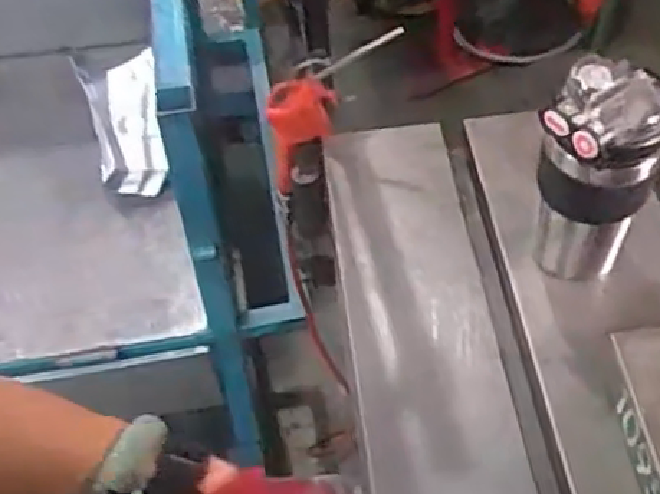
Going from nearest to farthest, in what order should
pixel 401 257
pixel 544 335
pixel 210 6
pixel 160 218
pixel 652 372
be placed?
pixel 652 372 < pixel 544 335 < pixel 401 257 < pixel 160 218 < pixel 210 6

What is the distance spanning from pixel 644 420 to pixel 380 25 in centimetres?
185.5

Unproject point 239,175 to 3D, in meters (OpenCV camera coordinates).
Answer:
(-0.202, -0.159, 1.940)

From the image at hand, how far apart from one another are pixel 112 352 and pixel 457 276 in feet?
1.736

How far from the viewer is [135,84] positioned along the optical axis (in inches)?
47.51

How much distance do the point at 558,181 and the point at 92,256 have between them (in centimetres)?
73.2

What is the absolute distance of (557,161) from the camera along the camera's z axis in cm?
64.2

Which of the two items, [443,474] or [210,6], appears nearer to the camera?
[443,474]

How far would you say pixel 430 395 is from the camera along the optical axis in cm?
64.9

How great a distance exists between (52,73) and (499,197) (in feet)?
2.798

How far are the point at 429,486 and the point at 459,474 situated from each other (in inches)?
0.92

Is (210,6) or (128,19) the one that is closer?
(128,19)

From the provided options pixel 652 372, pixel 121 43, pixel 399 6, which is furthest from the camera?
pixel 399 6

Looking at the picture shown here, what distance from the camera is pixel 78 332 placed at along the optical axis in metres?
1.121

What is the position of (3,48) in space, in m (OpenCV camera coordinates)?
(-0.501, -0.306, 1.340)

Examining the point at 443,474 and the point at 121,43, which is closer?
the point at 443,474

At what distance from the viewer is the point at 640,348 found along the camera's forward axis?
0.629m

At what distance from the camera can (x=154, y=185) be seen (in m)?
1.215

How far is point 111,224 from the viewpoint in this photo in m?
1.206

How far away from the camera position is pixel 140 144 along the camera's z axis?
119.4 cm

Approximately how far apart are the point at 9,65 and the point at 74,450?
1.055 metres

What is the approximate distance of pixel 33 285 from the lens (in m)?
1.164

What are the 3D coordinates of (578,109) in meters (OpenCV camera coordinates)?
(0.169, -0.093, 0.585)
